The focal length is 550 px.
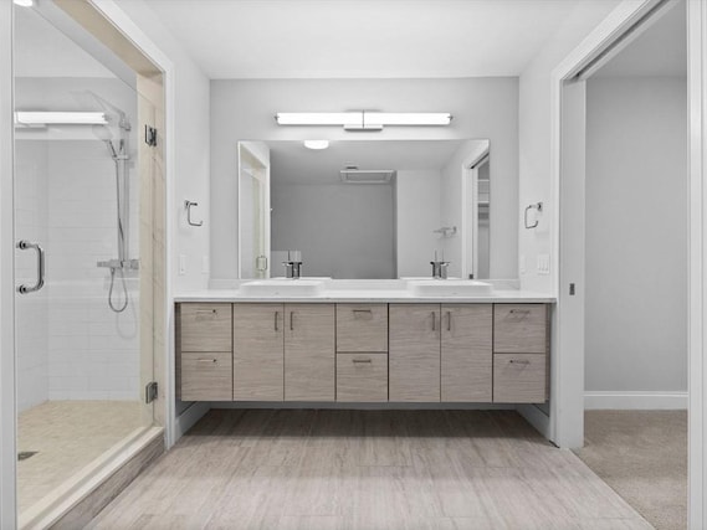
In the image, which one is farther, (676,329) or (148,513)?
(676,329)

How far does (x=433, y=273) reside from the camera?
3.69 meters

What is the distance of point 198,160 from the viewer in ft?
11.4

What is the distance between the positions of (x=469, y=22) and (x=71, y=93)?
6.42 feet

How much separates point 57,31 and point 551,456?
117 inches

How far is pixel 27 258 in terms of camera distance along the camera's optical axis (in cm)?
191

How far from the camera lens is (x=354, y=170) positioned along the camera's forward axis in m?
3.72

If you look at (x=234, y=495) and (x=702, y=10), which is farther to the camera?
(x=234, y=495)

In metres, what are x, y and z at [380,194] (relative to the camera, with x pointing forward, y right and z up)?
(3.71, 0.19, 0.48)

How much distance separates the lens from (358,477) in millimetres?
2498

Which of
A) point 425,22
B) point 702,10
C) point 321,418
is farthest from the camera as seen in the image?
point 321,418

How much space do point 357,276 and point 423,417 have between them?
3.37 ft

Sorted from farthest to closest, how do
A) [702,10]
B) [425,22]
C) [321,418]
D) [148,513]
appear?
[321,418], [425,22], [148,513], [702,10]

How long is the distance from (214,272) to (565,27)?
8.48ft

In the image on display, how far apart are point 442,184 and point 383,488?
6.82 feet

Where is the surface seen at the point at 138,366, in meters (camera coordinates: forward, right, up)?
(2.80, -1.10, -0.52)

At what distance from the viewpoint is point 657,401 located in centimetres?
363

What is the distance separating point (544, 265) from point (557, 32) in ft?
4.20

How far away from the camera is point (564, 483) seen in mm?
2410

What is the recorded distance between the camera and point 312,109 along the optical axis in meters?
3.71

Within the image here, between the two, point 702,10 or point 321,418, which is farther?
point 321,418

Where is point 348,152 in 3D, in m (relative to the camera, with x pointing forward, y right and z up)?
(3.72, -0.03, 0.77)

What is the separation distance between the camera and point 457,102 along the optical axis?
3.69 m
